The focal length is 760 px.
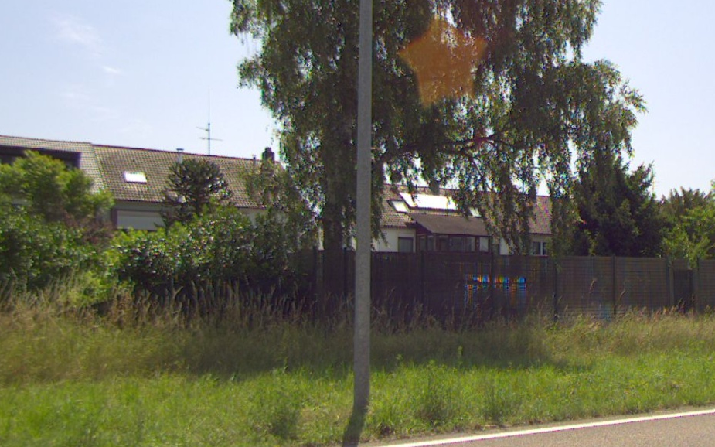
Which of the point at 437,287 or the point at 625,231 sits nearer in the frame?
the point at 437,287

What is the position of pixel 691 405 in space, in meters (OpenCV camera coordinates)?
(3.53, 1.86, 7.58)

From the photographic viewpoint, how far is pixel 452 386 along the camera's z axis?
25.2 feet

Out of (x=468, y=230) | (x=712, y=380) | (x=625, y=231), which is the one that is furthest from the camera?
(x=468, y=230)

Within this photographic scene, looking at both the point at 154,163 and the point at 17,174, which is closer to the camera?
the point at 17,174

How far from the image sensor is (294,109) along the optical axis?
19376mm

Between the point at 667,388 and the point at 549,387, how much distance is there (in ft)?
4.62

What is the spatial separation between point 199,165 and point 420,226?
743 inches

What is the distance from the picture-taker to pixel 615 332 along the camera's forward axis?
494 inches

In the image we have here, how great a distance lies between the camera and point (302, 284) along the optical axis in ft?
60.6

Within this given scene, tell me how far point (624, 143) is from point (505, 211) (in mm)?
4339

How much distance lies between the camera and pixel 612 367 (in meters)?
9.68

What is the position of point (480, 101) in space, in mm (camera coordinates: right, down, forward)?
(3543, -3355, 21641)

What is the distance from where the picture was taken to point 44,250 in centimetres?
1740

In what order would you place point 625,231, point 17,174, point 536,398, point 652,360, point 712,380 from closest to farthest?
point 536,398 < point 712,380 < point 652,360 < point 625,231 < point 17,174

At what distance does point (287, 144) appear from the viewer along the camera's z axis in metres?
23.2

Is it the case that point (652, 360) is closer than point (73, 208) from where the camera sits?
Yes

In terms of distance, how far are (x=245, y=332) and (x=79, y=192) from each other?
33.4 m

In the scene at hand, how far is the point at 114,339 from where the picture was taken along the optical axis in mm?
10047

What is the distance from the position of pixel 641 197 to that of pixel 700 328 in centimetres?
1336

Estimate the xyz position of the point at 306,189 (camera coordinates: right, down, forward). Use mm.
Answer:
(-1187, -805, 19327)

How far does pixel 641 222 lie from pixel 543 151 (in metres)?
7.78

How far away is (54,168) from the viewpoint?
4041cm
